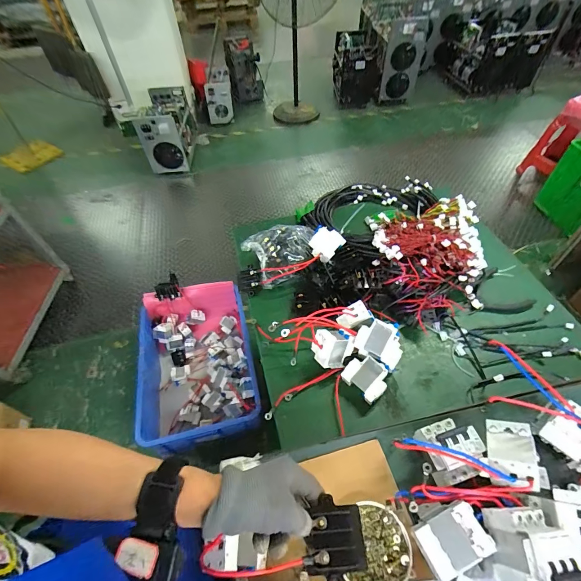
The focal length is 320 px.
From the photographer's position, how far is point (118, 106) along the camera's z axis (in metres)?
2.26

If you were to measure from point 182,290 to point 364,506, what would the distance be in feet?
3.72

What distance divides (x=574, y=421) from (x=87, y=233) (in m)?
2.53

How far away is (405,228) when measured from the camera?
30.38 inches

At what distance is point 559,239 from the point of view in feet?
5.82

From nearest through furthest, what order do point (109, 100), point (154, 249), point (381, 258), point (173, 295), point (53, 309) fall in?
point (381, 258), point (173, 295), point (53, 309), point (154, 249), point (109, 100)

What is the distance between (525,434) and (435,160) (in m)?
2.32

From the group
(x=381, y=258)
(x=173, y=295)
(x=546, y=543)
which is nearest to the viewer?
(x=546, y=543)

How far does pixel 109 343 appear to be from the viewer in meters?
1.50

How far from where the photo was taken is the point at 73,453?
299 millimetres

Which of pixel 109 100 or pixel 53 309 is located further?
pixel 109 100

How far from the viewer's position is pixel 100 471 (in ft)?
0.98

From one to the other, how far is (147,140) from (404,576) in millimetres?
2383

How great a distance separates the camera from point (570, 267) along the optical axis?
1623 millimetres

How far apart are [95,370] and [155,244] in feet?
2.79

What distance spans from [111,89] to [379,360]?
247.5cm

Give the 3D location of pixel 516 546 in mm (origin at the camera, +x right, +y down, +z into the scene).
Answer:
(267, 303, 385)

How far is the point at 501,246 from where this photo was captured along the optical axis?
820mm

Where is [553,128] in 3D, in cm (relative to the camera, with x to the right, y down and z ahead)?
(159.6, -98.2, 197.1)

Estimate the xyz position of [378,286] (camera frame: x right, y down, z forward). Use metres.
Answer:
(0.196, -0.010, 0.725)

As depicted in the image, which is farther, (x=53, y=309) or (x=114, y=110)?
(x=114, y=110)

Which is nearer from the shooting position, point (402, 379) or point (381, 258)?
point (402, 379)

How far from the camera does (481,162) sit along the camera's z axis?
2287 millimetres
